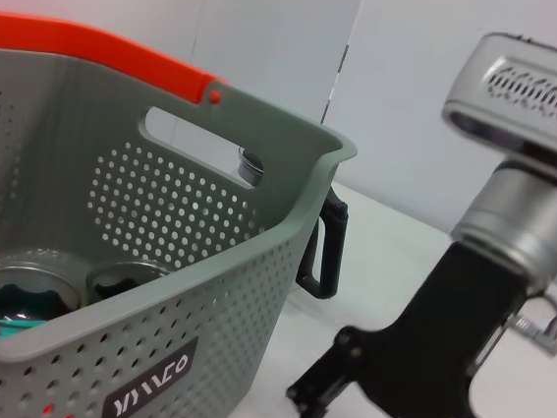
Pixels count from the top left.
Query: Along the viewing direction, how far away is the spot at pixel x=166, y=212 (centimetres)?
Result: About 46.6 cm.
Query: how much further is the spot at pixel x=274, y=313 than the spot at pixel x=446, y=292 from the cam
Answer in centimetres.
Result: About 6.9 cm.
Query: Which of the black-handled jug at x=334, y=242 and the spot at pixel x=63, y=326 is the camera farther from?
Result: The black-handled jug at x=334, y=242.
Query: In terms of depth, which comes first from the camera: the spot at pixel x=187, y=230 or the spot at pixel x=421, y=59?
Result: The spot at pixel x=187, y=230.
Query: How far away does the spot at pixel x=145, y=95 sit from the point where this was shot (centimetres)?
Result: About 45.3 cm.
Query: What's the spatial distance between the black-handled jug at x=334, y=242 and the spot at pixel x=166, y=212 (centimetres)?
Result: About 15.6 cm.
